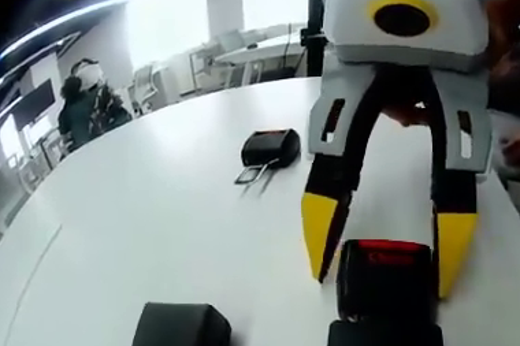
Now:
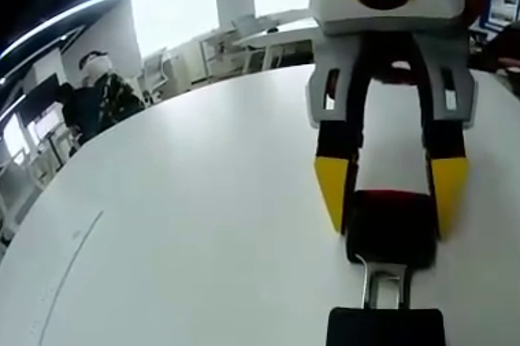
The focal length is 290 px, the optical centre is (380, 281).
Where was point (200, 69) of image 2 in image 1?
[189, 81]
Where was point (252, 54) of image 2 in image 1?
[233, 69]
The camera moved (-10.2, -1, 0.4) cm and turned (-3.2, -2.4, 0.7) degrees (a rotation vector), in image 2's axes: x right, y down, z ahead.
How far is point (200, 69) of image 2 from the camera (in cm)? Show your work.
Same point in image 1: (189, 81)
Lens distortion: too large to triangulate
Depth ≈ 261.6 cm
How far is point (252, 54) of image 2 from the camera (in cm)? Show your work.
Same point in image 1: (233, 69)
Lens distortion: too large to triangulate
Depth ≈ 141.0 cm
